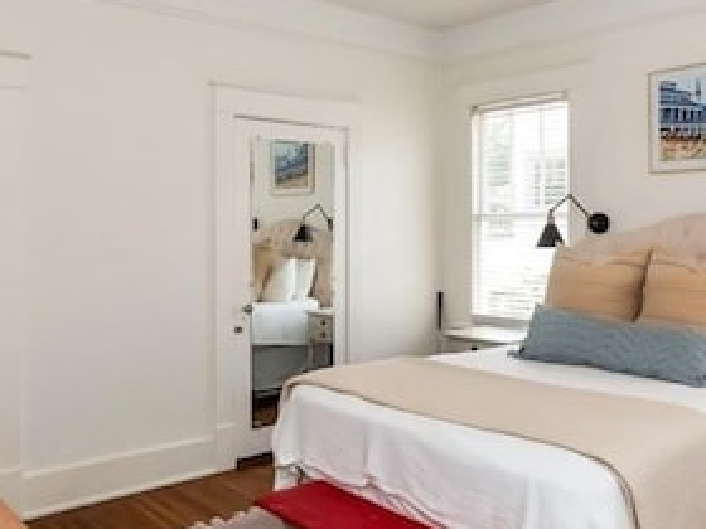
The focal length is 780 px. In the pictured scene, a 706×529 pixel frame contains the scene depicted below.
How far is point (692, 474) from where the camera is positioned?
7.14ft

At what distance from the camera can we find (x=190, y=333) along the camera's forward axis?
14.0 ft

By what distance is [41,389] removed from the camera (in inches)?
149

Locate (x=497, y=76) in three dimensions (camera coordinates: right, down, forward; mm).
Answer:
(950, -1226, 4894)

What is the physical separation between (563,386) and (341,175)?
2363mm

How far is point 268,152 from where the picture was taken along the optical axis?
4.48 metres

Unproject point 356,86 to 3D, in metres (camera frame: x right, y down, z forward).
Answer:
(0.03, -1.14, 4.86)

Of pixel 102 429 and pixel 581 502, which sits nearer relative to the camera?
pixel 581 502

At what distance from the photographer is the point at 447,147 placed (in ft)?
17.4

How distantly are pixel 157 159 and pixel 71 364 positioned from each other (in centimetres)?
109

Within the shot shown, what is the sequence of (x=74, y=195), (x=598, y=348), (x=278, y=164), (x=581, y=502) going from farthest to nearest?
1. (x=278, y=164)
2. (x=74, y=195)
3. (x=598, y=348)
4. (x=581, y=502)

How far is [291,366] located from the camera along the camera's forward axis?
185 inches

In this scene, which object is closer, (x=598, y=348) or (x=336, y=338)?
(x=598, y=348)

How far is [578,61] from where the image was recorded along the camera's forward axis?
4391mm

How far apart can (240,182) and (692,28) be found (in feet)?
8.41

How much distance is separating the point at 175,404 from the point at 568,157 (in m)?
2.62

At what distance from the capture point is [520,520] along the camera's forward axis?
2.11m

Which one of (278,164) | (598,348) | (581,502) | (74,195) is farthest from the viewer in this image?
(278,164)

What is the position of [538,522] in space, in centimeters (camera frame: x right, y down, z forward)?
(49, 67, 206)

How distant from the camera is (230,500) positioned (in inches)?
156

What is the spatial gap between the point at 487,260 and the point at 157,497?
8.06 feet

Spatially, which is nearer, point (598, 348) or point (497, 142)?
point (598, 348)

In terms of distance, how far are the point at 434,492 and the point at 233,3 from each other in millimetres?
2973
